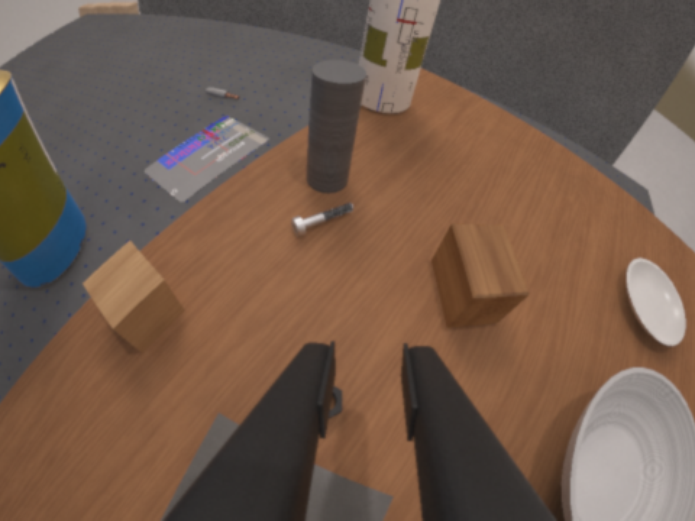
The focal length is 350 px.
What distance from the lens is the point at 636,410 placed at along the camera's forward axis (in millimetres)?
146

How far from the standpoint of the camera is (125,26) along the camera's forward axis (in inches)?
15.71

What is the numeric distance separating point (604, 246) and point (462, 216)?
13.7 cm

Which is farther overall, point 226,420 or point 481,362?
point 481,362

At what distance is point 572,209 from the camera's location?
25.4cm

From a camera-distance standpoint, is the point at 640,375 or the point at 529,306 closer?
the point at 640,375

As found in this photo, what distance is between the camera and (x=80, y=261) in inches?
7.02

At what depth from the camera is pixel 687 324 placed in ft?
0.658

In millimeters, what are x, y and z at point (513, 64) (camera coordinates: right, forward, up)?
(241, 415, 293)

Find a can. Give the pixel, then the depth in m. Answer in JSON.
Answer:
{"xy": [16, 184], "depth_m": 0.115}

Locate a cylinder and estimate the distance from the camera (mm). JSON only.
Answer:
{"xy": [333, 123], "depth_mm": 180}

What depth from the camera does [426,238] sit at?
0.216m

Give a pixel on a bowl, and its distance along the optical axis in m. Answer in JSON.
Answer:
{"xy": [633, 453], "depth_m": 0.139}

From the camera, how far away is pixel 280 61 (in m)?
0.330

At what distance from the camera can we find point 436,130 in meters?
0.284

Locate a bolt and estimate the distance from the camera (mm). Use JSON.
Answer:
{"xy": [319, 219], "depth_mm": 204}

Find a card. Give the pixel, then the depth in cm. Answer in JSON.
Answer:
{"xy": [204, 157], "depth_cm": 23.5}

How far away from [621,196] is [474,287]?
27.6 cm

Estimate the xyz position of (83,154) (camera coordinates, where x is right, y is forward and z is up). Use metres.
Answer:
(-0.230, 0.230, 0.090)

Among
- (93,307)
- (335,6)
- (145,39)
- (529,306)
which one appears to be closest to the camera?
(93,307)

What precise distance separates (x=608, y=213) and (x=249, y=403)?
0.333m

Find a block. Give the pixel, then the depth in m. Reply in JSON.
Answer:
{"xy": [477, 275], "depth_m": 0.157}

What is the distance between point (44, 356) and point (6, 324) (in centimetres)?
4.8
